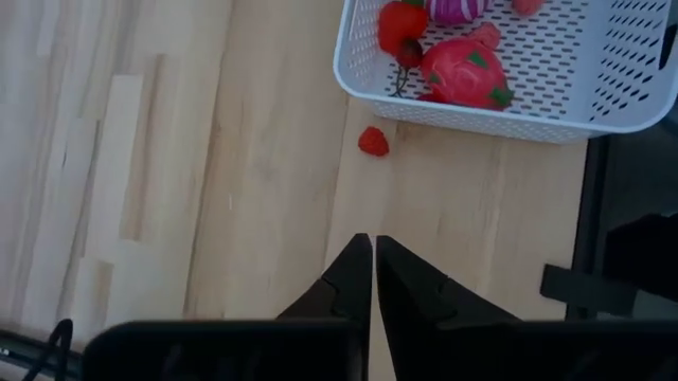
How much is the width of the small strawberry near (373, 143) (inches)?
1.1 in.

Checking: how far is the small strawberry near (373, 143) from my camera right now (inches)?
11.7 in.

